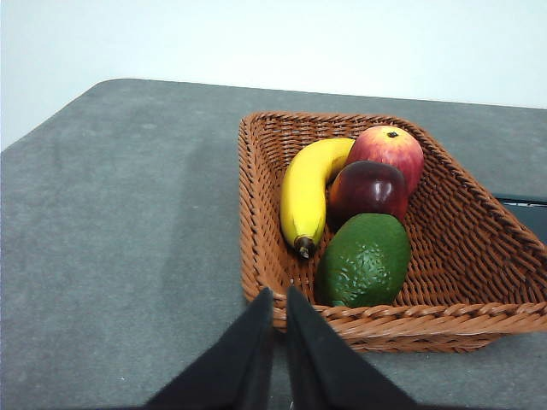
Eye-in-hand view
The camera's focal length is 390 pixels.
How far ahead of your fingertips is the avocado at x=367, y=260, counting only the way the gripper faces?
9.9 centimeters or so.
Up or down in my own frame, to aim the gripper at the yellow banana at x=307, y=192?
To aim directly at the yellow banana at x=307, y=192, the end effector must shift, in its own frame, down.
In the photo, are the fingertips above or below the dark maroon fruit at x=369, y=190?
The fingertips appear below the dark maroon fruit at x=369, y=190 in the photo.
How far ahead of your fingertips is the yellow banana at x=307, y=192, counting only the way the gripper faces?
18.8 centimeters or so.
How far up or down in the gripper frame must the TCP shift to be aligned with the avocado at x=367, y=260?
The TCP, moving up or down in the gripper's own frame to center on the avocado at x=367, y=260, needs to go 4.1 centimeters down.
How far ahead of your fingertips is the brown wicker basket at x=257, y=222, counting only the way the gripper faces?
12.0 centimeters or so.
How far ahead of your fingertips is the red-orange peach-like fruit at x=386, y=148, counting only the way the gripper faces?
22.5 centimeters or so.
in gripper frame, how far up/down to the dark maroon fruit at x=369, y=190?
The up/down move of the end effector in its own frame that lines it up with the dark maroon fruit at x=369, y=190 is 2.1 centimeters down.
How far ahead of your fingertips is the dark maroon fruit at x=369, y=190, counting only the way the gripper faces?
17.4 centimeters or so.
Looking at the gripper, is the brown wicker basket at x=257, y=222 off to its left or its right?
Left, that's it.
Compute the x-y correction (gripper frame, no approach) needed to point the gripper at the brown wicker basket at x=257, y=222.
You'd move 1.5 centimeters to the left and 2.5 centimeters down.
